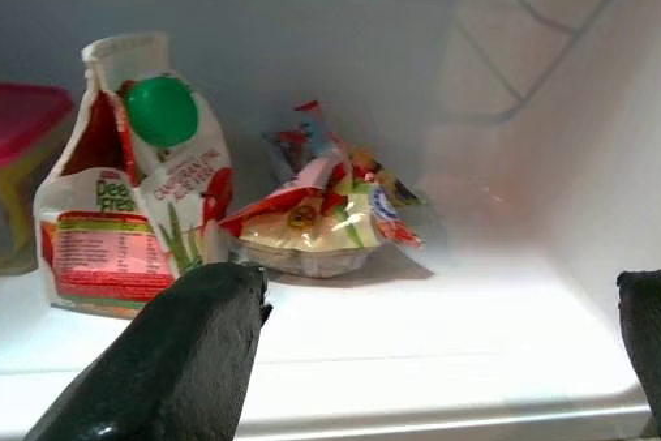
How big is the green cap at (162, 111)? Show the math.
Physical size ~ 2.9 cm
Edge pixels: (154, 77), (171, 146)
Apparent size = sqrt((171 - 154)**2 + (146 - 77)**2) = 71 px
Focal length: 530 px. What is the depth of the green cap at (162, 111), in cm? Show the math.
Depth = focal length * physical size / apparent size = 530 * 2.9 / 71 = 21.6 cm
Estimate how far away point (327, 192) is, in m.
0.271
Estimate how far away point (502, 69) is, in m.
0.350
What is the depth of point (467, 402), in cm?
22.2
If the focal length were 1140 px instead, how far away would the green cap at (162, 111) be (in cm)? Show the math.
Depth = focal length * physical size / apparent size = 1140 * 2.9 / 71 = 46.6 cm
